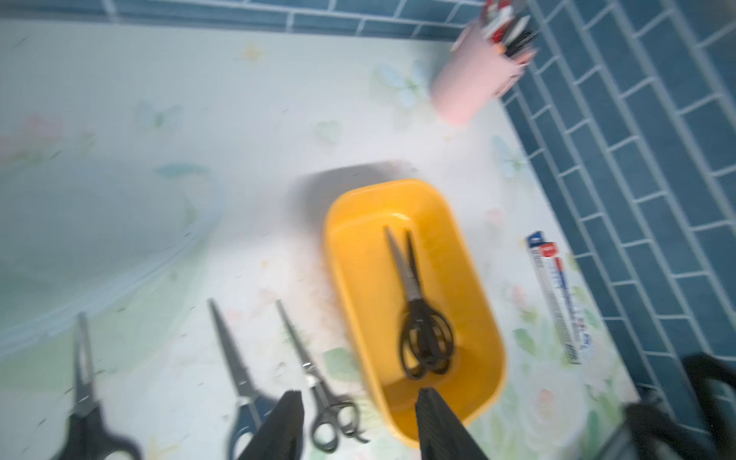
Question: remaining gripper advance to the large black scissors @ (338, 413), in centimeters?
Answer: around 10.4 centimeters

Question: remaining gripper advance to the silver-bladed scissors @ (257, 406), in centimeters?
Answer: around 9.3 centimeters

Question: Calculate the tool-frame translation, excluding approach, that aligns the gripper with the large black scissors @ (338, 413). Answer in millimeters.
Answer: left: 22 millimeters; down: 181 millimeters

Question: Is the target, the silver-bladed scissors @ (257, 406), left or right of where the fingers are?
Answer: left

